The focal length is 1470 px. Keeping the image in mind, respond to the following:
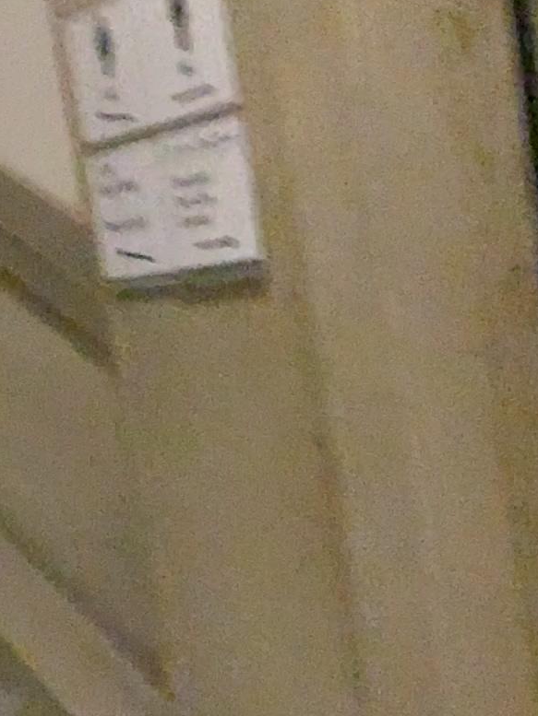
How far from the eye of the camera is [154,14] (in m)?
2.12

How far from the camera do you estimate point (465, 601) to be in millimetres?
2087

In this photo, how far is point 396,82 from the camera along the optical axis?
79.5 inches

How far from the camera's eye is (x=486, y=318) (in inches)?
78.1

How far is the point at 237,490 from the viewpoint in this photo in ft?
7.13

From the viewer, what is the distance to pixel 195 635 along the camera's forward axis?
2.35 metres

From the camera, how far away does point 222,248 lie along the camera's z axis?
2111 millimetres

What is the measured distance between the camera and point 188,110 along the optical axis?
6.92ft

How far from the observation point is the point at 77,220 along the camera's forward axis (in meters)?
2.48
